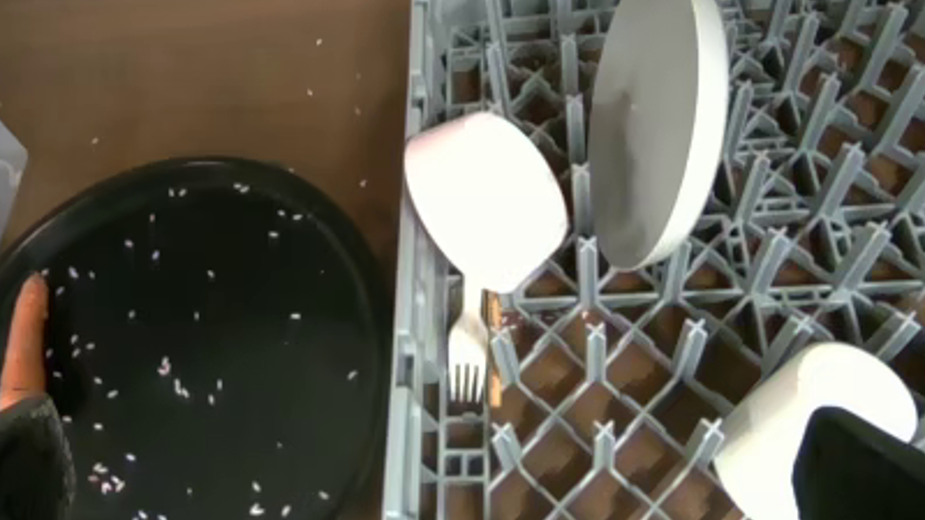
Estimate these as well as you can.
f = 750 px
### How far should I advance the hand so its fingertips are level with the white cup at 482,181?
13.0 inches

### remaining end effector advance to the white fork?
13.1 inches

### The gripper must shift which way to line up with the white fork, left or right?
Right

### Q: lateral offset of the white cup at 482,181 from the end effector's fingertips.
1.3 inches to the right

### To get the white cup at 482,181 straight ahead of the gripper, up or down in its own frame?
Down

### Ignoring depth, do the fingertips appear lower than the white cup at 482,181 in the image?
Yes

